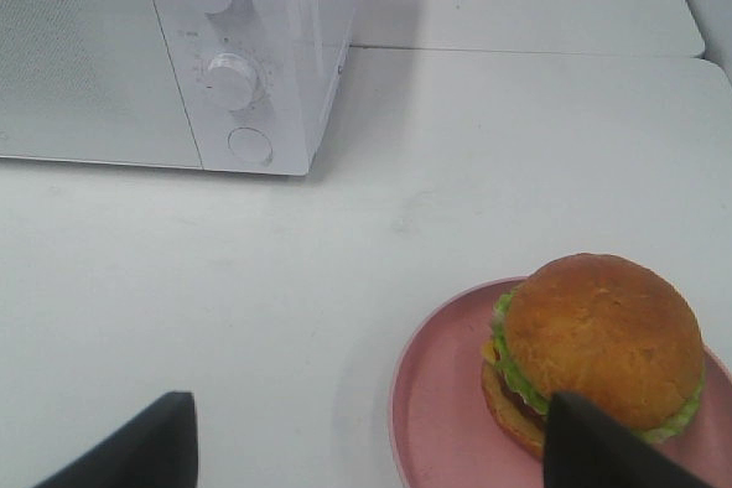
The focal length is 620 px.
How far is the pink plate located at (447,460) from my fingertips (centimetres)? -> ~25.8 cm
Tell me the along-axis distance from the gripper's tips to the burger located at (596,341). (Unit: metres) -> ~0.161 m
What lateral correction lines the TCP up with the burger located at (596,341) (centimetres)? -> right: 10.9 cm
